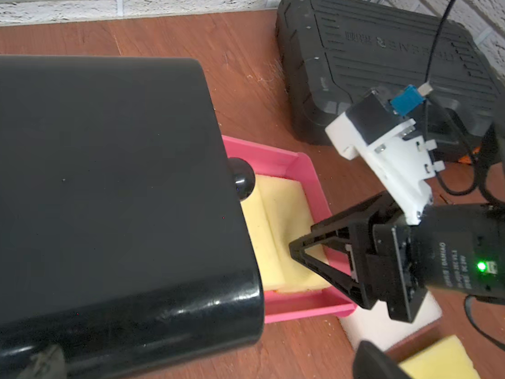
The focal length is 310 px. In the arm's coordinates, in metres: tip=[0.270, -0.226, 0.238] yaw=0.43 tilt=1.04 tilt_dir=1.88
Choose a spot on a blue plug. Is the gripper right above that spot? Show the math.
Blue plug: pixel (406, 97)
Going straight down, the gripper lands at: (188, 362)
Error right in the picture ≈ 0.154 m
Error up in the picture ≈ 0.161 m
Picture right, in the arm's axes = (cos(yaw), sin(yaw)) = (cos(0.43), sin(0.43)) = (0.909, 0.417)
Picture up, in the arm's axes = (-sin(yaw), cos(yaw)) = (-0.417, 0.909)
Move = error right × picture right + error up × picture up = 0.154 × (0.909, 0.417) + 0.161 × (-0.417, 0.909) = (0.073, 0.211) m
Goal = tip + move = (0.270, -0.226) + (0.073, 0.211) = (0.343, -0.015) m
Distance to move = √(0.073² + 0.211²) = 0.223 m
Lined up (within 0.02 m)? 0.223 ≥ 0.02, so no
